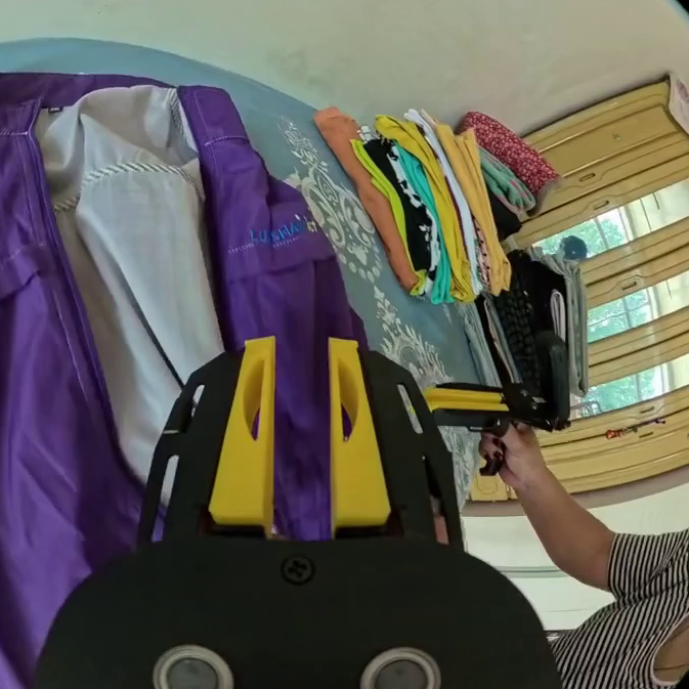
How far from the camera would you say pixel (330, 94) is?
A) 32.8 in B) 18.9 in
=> B
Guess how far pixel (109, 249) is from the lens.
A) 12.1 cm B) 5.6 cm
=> A
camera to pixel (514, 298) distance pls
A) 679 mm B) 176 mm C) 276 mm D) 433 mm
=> A
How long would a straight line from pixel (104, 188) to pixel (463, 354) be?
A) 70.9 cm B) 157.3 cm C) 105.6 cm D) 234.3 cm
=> A
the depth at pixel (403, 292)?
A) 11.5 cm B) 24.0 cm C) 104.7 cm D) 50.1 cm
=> D
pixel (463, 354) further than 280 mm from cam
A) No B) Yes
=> B
